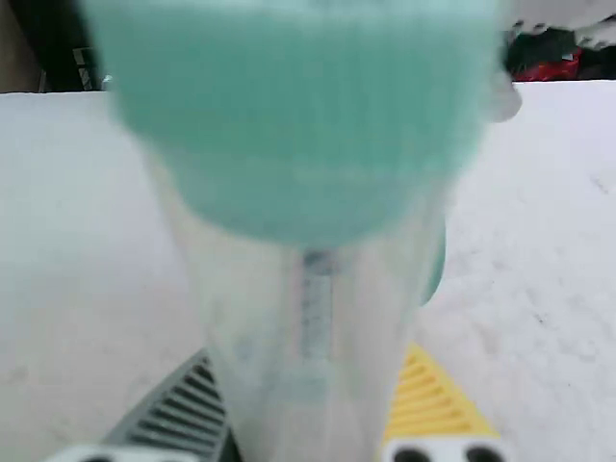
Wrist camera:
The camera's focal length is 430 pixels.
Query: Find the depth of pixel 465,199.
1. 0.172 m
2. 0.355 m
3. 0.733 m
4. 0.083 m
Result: 2. 0.355 m
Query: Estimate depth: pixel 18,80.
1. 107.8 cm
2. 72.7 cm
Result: 1. 107.8 cm
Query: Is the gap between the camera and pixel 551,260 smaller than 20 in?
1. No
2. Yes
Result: 2. Yes
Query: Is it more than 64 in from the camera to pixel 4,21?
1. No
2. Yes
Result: 1. No
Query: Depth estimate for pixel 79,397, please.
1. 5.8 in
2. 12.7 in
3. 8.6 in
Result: 3. 8.6 in
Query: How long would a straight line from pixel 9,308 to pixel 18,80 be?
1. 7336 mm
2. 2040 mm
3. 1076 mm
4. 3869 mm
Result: 3. 1076 mm
